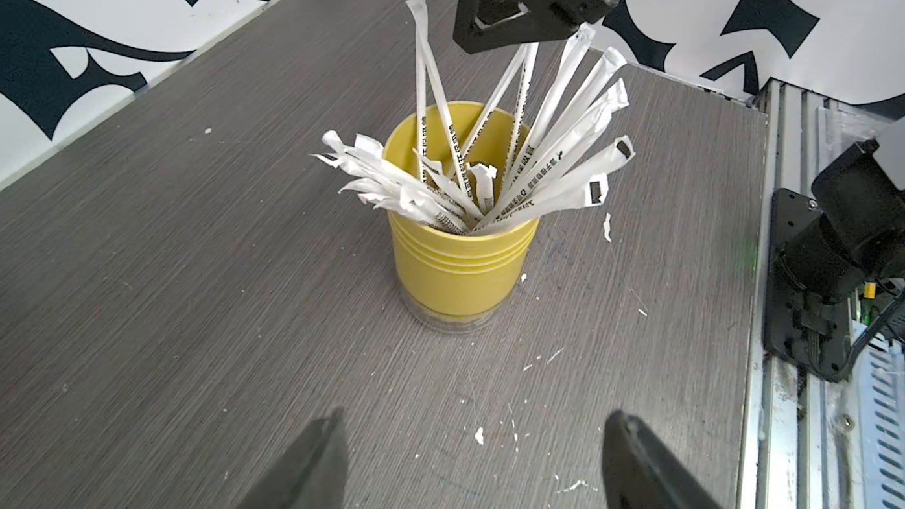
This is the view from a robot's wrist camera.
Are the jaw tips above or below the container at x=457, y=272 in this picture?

below

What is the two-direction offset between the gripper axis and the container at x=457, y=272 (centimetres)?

0.6cm to the left, 8.7cm down

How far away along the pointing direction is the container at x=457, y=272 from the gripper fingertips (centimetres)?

17.7cm

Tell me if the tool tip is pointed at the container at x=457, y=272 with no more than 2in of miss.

no

